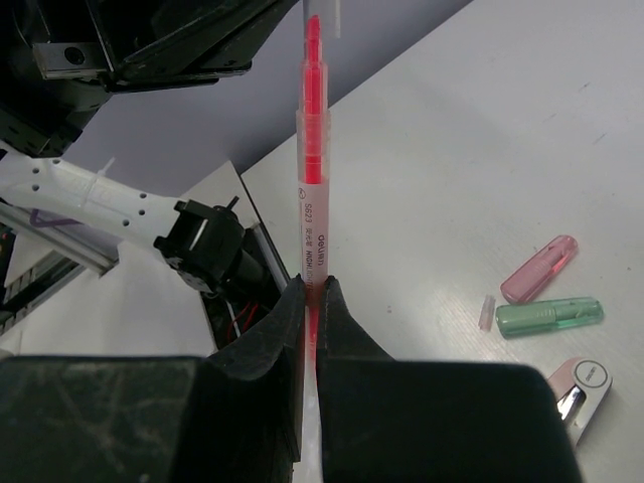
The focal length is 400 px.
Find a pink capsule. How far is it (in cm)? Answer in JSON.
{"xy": [535, 274], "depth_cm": 36.8}
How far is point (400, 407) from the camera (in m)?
0.031
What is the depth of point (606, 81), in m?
0.461
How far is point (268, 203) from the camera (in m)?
0.624
